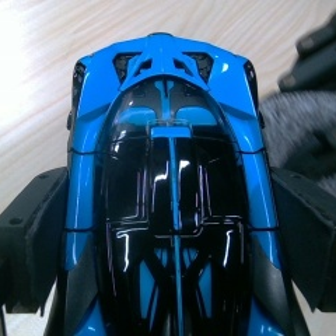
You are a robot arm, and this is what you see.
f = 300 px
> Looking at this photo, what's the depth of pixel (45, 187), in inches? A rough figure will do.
3
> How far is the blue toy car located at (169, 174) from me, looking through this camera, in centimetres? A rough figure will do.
8
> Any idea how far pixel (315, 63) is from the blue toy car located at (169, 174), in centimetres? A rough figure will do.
11
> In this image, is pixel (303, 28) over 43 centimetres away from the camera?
No.
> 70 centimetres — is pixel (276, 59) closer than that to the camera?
Yes.
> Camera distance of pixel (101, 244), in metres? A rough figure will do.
0.08
